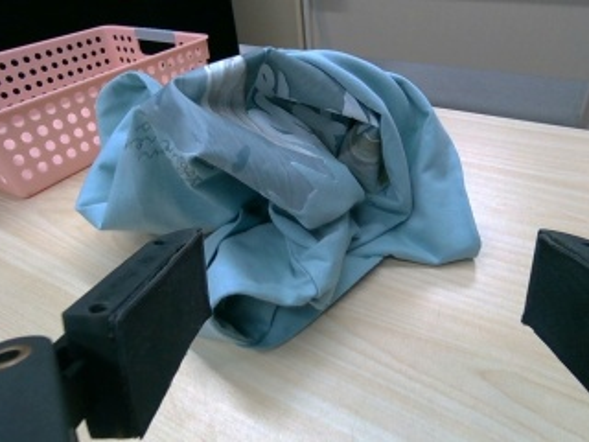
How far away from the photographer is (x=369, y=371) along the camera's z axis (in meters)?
0.221

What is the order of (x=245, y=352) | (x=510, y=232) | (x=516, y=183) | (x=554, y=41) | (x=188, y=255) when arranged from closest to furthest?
(x=188, y=255) < (x=245, y=352) < (x=510, y=232) < (x=516, y=183) < (x=554, y=41)

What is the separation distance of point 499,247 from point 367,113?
0.141 meters

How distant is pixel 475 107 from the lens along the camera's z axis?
79.81 inches

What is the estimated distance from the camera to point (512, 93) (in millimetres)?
2123

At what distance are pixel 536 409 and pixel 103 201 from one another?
28.6 centimetres

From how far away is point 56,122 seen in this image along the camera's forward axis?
0.404 meters

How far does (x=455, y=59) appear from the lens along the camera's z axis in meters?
1.493

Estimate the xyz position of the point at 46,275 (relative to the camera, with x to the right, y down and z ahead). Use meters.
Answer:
(-0.183, 0.040, 0.313)

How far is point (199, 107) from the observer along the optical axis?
205mm

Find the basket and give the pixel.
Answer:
[24,102]

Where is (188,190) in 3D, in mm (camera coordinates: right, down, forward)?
(-63, -18, 249)

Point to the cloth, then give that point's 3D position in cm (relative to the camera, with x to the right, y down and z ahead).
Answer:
[291, 166], at (-0.1, -3.0, 22.0)

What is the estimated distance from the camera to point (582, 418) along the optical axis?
0.186m

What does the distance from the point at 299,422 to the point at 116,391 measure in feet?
0.521

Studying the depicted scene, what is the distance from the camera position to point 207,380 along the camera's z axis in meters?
0.229

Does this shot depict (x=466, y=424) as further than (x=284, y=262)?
No

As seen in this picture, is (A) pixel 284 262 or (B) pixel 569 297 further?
(A) pixel 284 262

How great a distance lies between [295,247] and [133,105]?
186mm
